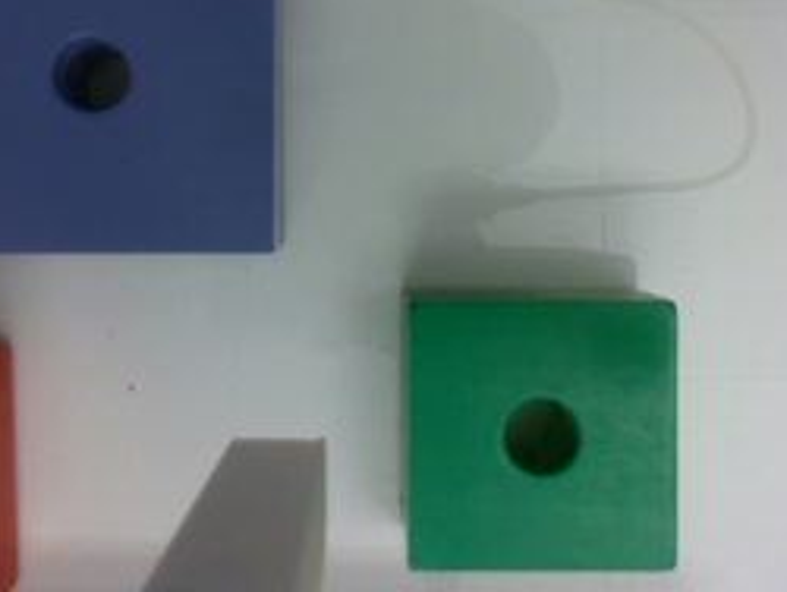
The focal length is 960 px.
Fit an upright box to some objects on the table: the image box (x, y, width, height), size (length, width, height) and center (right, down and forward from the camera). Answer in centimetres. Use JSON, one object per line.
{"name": "green square block", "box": [406, 293, 271, 277], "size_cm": [6.0, 5.9, 3.2], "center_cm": [3.2, 2.8, 23.3]}

